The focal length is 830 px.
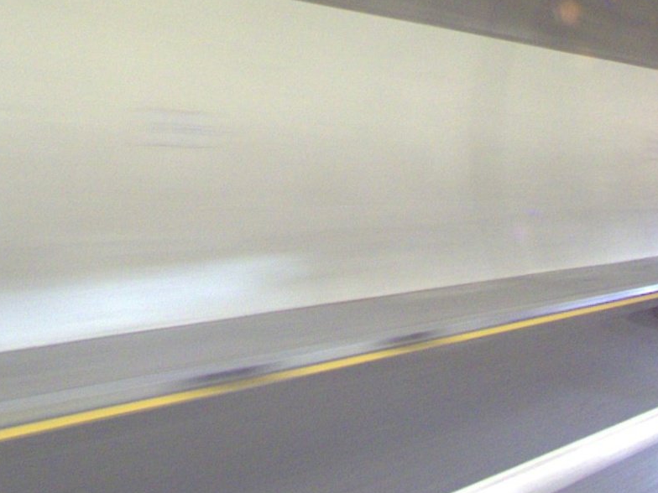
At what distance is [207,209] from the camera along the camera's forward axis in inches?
301

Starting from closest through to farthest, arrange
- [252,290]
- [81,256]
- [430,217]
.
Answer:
1. [81,256]
2. [252,290]
3. [430,217]

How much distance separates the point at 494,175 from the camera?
36.4 feet

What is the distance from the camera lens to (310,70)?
8547 millimetres

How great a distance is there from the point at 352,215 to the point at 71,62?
3603mm

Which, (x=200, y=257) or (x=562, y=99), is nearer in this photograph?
(x=200, y=257)

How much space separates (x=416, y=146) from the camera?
9945mm

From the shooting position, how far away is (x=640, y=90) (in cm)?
1385

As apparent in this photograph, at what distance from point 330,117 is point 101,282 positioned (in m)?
3.24

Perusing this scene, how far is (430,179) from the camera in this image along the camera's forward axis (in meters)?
10.1

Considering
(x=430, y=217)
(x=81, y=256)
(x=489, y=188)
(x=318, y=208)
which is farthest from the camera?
(x=489, y=188)

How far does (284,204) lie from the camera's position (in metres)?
8.36

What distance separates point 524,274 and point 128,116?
19.4 feet

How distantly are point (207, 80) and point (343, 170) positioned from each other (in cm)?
202

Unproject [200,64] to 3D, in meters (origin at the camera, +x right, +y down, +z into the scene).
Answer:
(-1.19, -1.61, 7.51)

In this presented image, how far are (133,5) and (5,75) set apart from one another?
1286 mm

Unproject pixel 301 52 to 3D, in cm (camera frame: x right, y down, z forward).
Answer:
(-28, -191, 841)

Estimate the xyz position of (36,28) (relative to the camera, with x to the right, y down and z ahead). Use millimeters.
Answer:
(-2317, -1655, 6283)

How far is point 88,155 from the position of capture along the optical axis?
22.3 feet

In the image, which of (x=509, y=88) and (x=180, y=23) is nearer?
(x=180, y=23)

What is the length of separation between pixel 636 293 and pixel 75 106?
7.03 metres

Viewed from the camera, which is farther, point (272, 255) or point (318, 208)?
point (318, 208)

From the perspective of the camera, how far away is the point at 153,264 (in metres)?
7.15
